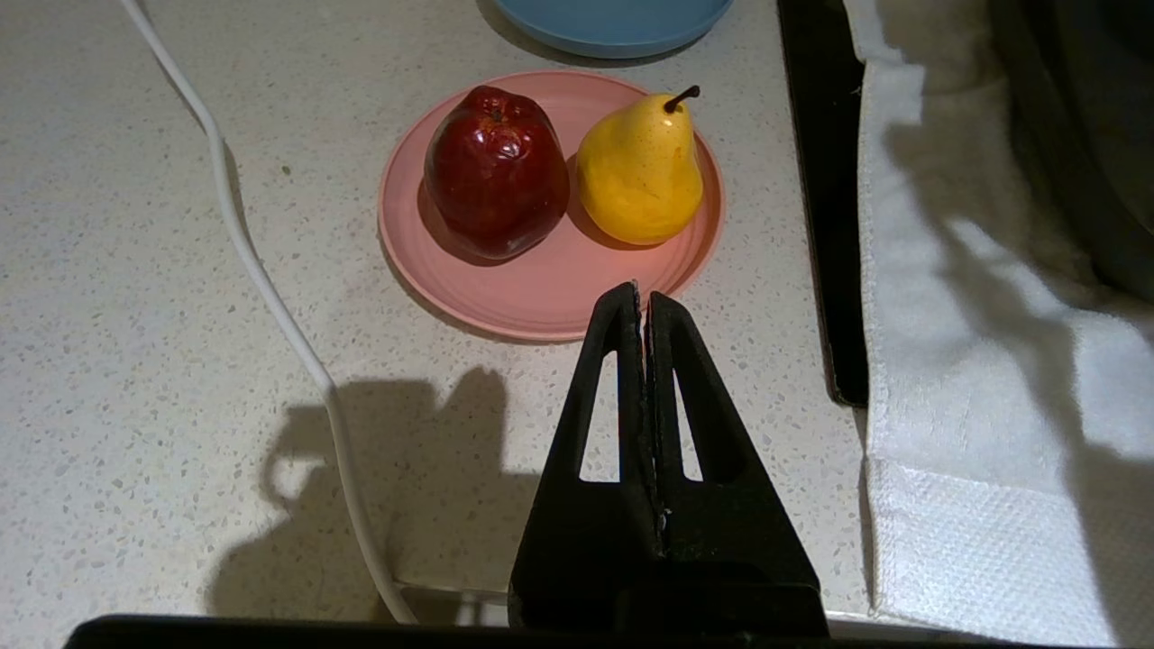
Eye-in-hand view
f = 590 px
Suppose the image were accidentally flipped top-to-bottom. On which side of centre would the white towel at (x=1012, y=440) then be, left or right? right
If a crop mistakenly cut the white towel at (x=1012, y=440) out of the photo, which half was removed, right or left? right
